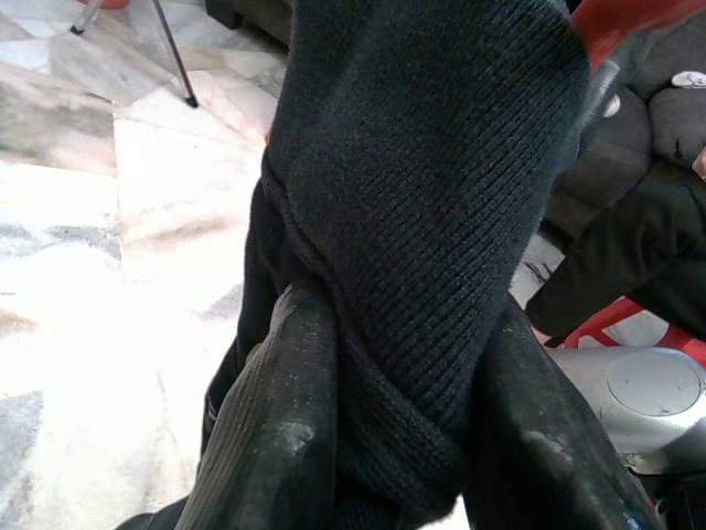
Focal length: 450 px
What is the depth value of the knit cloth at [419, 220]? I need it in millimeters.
64 mm

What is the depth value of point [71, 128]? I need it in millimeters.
1085 mm

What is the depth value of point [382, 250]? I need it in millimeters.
66 mm

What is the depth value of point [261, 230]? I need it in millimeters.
109 mm

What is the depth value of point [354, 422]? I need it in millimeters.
65 mm

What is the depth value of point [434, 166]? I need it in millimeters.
65 mm

